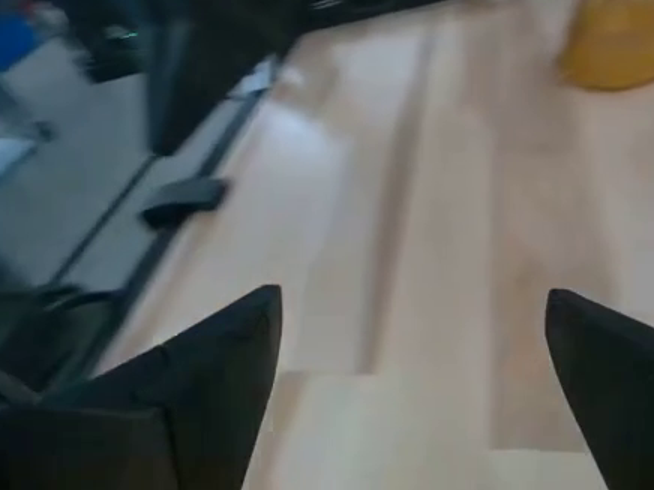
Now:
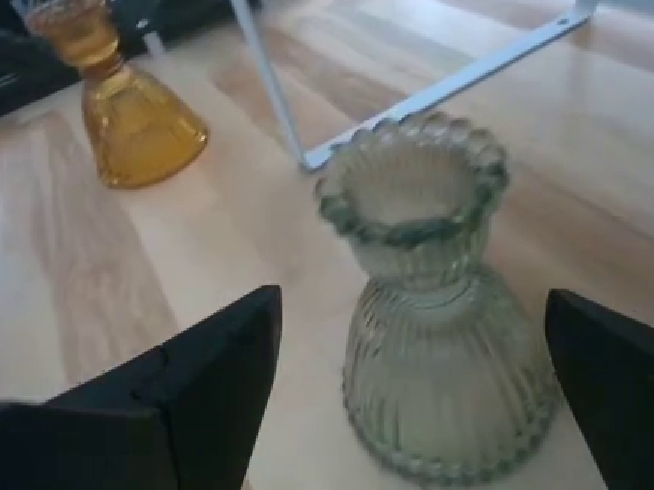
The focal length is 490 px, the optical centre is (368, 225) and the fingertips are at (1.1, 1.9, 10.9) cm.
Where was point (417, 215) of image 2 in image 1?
out of view
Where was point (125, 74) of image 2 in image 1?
out of view
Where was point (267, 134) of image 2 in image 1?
out of view
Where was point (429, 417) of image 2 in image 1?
out of view
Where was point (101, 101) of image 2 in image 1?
out of view
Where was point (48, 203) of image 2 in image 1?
[504, 76]
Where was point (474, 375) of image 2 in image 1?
out of view
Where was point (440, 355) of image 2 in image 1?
out of view
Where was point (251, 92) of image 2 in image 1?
out of view
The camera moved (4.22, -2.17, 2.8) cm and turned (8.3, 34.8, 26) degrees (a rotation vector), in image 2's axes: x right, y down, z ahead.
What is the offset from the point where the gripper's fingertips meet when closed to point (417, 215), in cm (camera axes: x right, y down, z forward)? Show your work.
Match in image 1: out of view, so can't triangulate
Depth ≈ 12.3 cm
Right of the camera = (x - centre x) * depth / focal length = (417 - 368) * 12.3 / 490 = 1.2 cm
Down from the camera = (y - centre y) * depth / focal length = (215 - 225) * 12.3 / 490 = -0.3 cm
Offset = (right, down, depth) - fingertips = (1.2, -0.3, 12.3) - (1.1, 1.9, 10.9) = (0.1, -2.2, 1.4) cm
Would the fingertips close on that exact spot? no
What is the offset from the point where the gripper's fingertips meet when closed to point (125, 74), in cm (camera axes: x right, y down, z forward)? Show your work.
Match in image 1: out of view, so can't triangulate
Depth ≈ 26.5 cm
Right of the camera ≈ -13.3 cm
Down from the camera ≈ -8.3 cm
Offset = (right, down, depth) - fingertips = (-13.3, -8.3, 26.5) - (1.1, 1.9, 10.9) = (-14.4, -10.2, 15.6) cm
Would the fingertips close on that exact spot? no
